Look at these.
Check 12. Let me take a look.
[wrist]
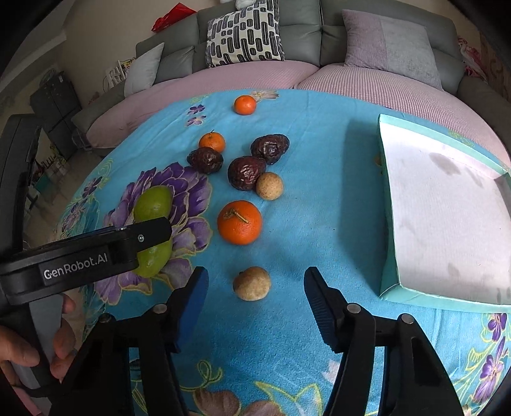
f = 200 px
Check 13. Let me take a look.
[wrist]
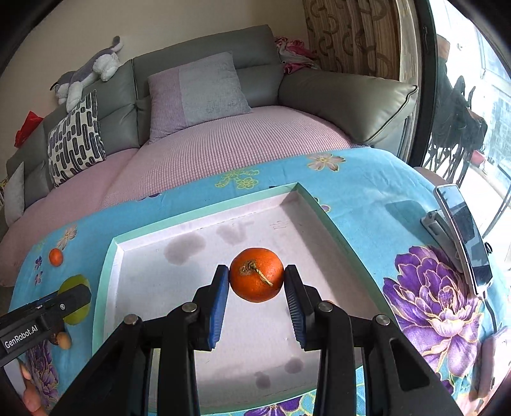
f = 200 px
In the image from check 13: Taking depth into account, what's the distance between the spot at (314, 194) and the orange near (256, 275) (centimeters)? 20.6 centimetres.
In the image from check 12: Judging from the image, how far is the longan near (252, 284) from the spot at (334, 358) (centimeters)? 7.3 centimetres.
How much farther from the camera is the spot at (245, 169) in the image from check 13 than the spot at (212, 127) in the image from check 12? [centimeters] 7.3 centimetres.
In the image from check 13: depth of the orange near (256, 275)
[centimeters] 10.4 centimetres.
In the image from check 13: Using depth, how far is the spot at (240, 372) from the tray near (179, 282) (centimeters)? 11.9 centimetres.
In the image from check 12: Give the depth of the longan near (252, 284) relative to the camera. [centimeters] 11.7 centimetres.
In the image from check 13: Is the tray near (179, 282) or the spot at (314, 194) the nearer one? The tray near (179, 282).
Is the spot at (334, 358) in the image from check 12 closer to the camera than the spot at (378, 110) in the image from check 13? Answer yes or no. Yes.
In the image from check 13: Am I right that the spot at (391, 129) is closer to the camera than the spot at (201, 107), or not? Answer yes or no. Yes.
